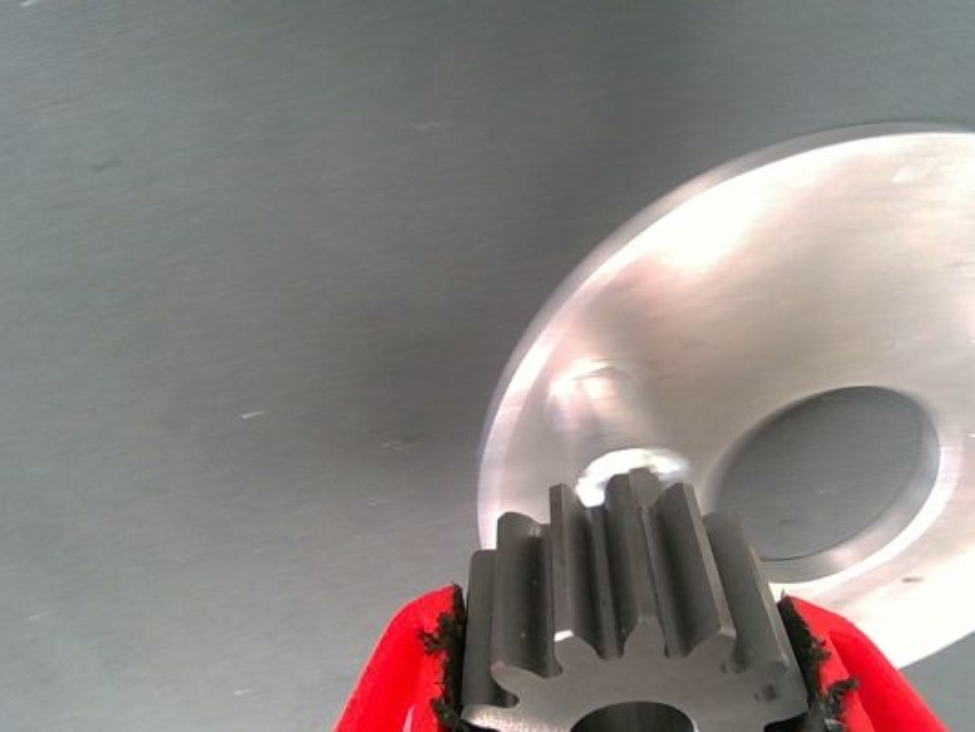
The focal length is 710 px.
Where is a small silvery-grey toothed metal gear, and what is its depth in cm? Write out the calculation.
Pixel: (633, 667)
Opposite edges: (463, 689), (776, 613)
Span in the image = sqrt((776 - 463)^2 + (689 - 613)^2) = 322 px
Actual span: about 3.7 cm
Distance from the camera = focal length * actual span / span in the image = 710 * 3.7 / 322 = 8.2 cm
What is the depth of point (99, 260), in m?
0.106
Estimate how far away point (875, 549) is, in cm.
15.7
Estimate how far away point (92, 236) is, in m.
0.104
